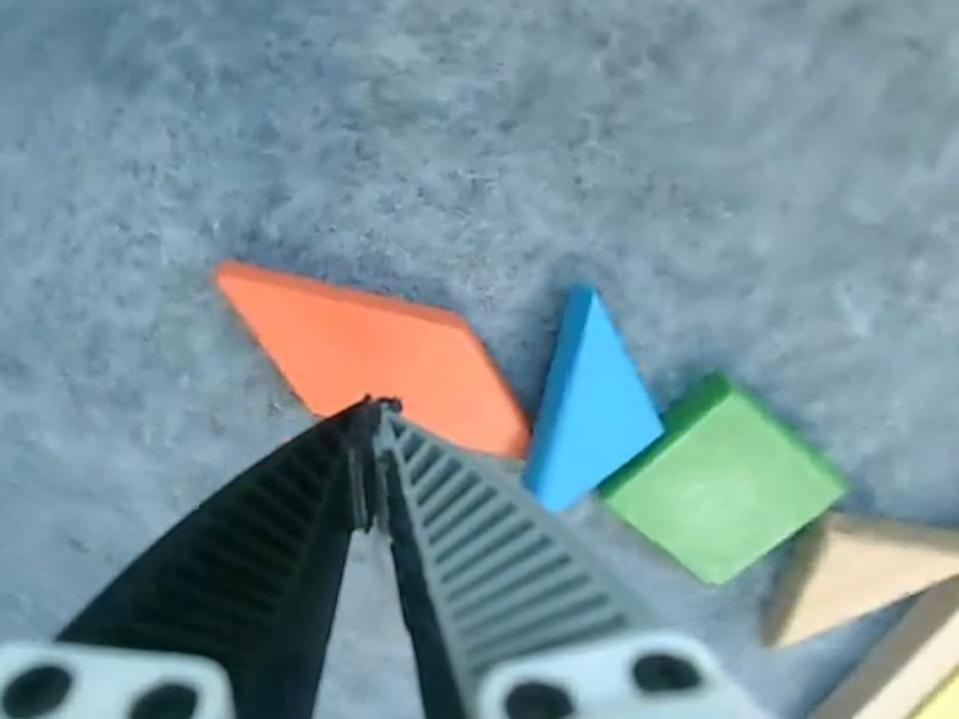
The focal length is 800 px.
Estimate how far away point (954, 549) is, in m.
0.161
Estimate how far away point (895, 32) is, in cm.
13.2
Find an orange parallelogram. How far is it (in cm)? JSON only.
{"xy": [345, 345], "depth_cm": 15.0}
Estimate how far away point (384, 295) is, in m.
0.154
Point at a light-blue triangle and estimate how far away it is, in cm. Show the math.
Location: (597, 418)
Opposite edges: (545, 391), (662, 422)
Apparent size = √((662 - 545)² + (422 - 391)²) = 121 px
Actual size ≈ 2.4 cm
Distance = focal length · actual size / apparent size = 800 · 2.4 / 121 = 15.9 cm
